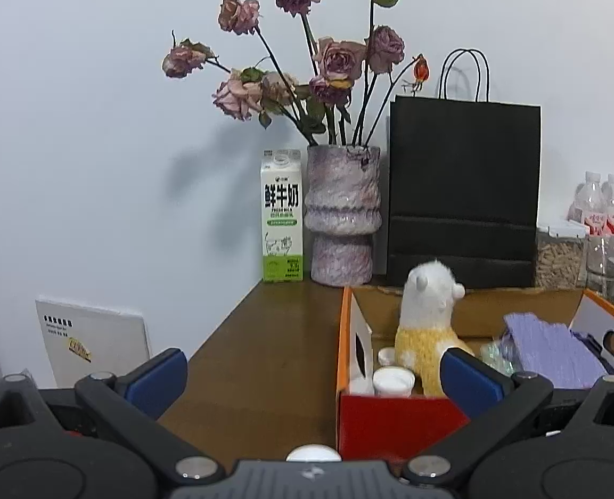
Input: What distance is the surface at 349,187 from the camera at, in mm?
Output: 635
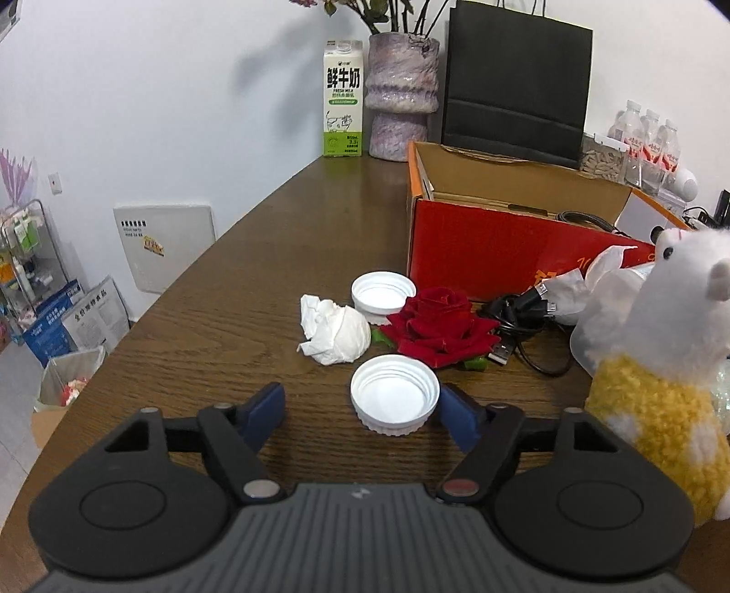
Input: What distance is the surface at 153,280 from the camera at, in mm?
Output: 1029
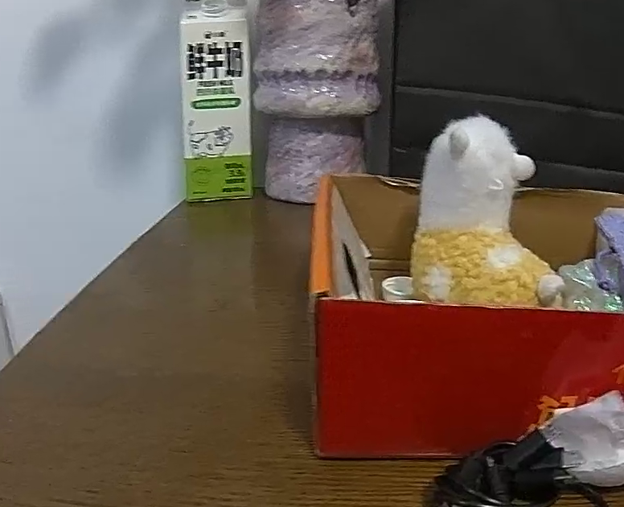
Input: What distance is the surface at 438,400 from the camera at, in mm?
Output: 220
